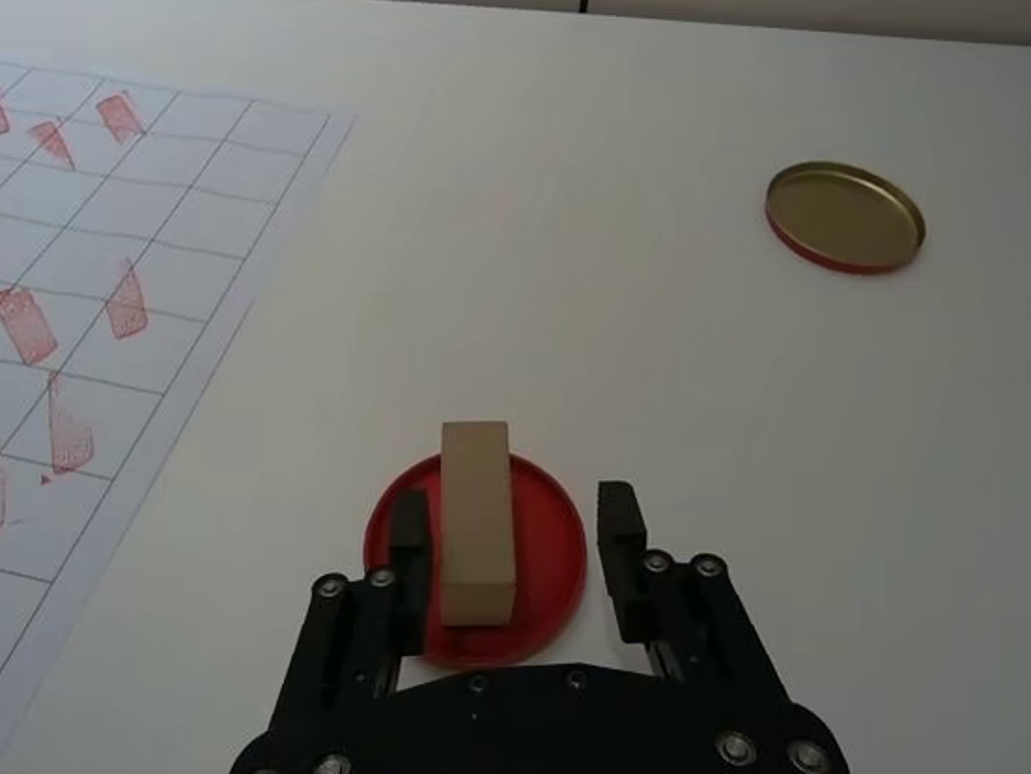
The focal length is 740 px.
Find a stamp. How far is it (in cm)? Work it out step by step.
Location: (477, 522)
Endpoints: (477, 421), (477, 625)
Size in pixels = 625 − 421 = 204 px
True size ≈ 5.5 cm
Depth = focal length × true size ÷ size in pixels = 740 × 5.5 ÷ 204 = 20.0 cm
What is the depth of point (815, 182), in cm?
32.8
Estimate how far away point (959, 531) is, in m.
0.236
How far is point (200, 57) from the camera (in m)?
0.371
